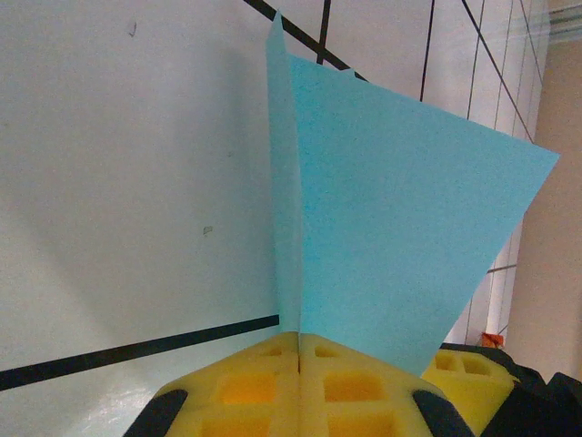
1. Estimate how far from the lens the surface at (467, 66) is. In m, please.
0.271 metres.
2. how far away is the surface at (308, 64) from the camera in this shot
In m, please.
0.119 metres.
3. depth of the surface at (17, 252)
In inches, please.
2.7 inches.
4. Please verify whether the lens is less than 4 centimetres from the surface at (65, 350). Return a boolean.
False
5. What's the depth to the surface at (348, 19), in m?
0.144 metres.
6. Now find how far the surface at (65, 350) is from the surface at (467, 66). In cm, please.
30.4 centimetres.
